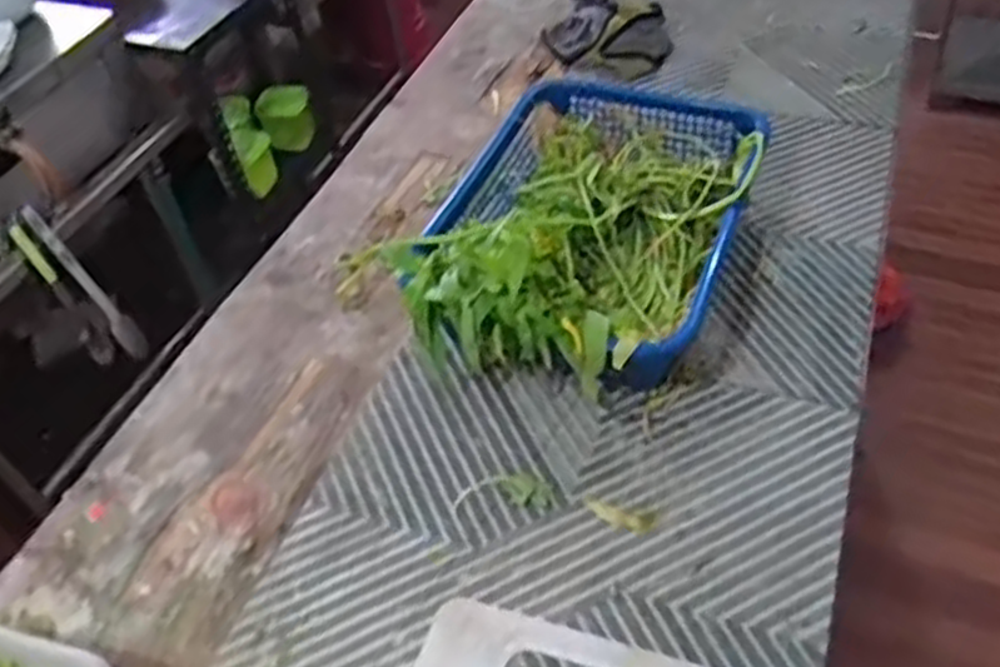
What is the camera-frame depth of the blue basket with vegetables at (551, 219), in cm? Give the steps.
Opposite edges: (381, 248), (729, 248)
True size across the line of sight ≈ 31.5 cm
Size in pixels = 729 − 381 = 348 px
Focal length ≈ 930 px
Depth = focal length × true size / size in pixels = 930 × 31.5 / 348 = 84.2 cm
